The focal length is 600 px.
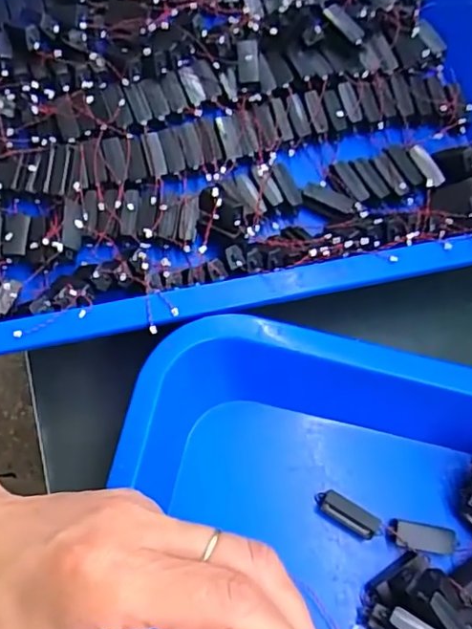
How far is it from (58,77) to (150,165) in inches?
2.93

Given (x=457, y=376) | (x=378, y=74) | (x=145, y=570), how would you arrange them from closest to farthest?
(x=145, y=570) → (x=457, y=376) → (x=378, y=74)

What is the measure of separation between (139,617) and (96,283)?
173 millimetres

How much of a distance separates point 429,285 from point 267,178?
0.106 meters

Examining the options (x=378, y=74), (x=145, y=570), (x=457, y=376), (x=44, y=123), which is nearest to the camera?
(x=145, y=570)

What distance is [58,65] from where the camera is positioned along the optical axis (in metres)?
0.344

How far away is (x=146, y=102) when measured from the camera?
35.0cm

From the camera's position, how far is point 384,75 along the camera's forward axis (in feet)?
1.216

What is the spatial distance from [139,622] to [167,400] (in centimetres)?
12.3

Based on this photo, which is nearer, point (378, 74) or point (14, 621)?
point (14, 621)

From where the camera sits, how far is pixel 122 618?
161 mm

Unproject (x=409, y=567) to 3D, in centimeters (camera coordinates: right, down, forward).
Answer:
(7.9, 11.5, 26.5)

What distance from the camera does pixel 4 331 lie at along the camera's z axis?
260 millimetres

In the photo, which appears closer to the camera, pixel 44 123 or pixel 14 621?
pixel 14 621

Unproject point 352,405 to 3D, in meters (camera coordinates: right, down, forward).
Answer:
(0.056, 0.046, 0.293)

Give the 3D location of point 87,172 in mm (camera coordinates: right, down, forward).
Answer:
(-81, -75, 332)

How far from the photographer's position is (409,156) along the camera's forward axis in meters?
0.349

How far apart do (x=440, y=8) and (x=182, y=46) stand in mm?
153

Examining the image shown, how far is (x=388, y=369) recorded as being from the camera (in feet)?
0.889

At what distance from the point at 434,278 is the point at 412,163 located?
64mm

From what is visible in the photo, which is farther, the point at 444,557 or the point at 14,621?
the point at 444,557

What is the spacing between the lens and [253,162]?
34.5 cm

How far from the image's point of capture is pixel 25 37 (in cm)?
34.7
